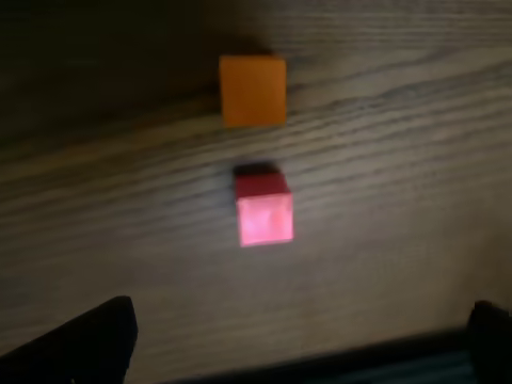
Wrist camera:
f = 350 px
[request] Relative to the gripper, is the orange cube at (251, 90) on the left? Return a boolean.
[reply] true
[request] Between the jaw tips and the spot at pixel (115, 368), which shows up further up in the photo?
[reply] the jaw tips
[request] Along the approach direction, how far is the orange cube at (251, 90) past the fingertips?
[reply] 6.9cm
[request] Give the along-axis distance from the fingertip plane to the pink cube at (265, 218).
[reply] 6.7cm
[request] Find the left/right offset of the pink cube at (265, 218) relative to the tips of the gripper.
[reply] 1.9cm left
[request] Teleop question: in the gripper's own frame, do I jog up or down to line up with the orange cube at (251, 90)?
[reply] up
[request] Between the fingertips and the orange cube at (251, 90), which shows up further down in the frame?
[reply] the fingertips
